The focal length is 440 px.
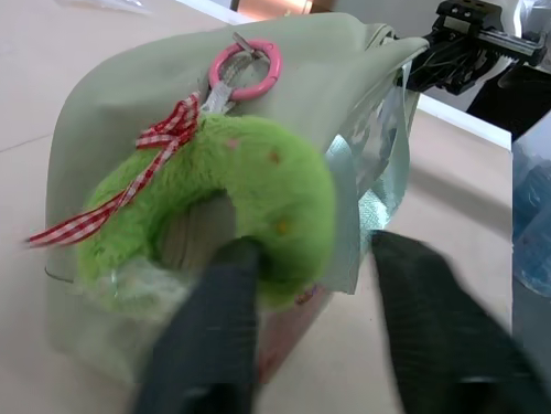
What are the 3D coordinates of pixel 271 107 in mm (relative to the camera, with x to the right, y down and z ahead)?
(-1, -31, 136)

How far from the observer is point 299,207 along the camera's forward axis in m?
0.10

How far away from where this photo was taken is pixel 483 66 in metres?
0.31

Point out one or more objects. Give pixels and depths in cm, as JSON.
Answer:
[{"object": "keychain", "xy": [244, 191], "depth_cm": 10.7}]

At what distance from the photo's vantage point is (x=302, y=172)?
0.331 feet

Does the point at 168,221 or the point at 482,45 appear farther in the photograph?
the point at 482,45

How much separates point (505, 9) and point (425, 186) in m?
0.20

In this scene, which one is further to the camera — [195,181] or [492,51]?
[492,51]

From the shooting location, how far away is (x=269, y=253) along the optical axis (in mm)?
104

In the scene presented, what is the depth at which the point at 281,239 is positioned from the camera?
0.336 ft

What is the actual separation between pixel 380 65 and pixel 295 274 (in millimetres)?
94

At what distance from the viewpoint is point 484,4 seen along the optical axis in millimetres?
296

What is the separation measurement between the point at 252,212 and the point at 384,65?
0.09 meters

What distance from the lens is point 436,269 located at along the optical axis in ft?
0.26

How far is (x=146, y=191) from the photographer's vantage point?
108 mm

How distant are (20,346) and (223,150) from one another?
172mm

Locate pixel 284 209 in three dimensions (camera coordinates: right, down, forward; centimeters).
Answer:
(0.2, 0.0, 10.2)

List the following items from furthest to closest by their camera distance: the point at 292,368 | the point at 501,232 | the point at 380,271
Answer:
the point at 501,232 → the point at 292,368 → the point at 380,271
